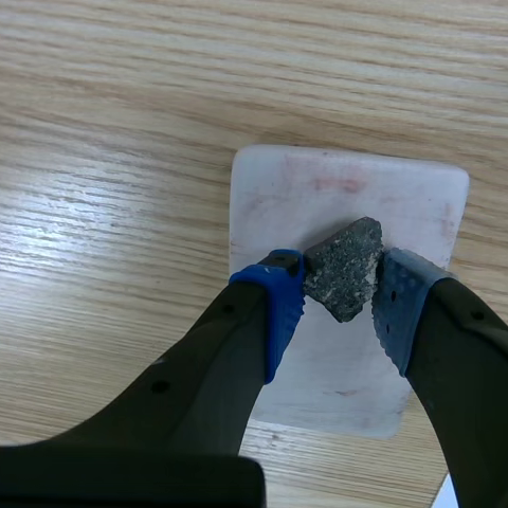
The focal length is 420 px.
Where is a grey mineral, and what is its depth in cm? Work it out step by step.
Position in the image: (344, 262)
Edge pixels: (305, 259), (375, 274)
Apparent size = √((375 - 305)² + (274 - 259)²) = 72 px
Real size ≈ 2.2 cm
Depth = focal length · real size / apparent size = 420 · 2.2 / 72 = 12.8 cm
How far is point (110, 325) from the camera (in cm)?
16.2
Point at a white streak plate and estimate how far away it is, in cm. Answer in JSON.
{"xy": [348, 189], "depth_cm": 11.3}
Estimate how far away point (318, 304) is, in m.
0.135
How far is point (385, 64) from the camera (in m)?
0.109
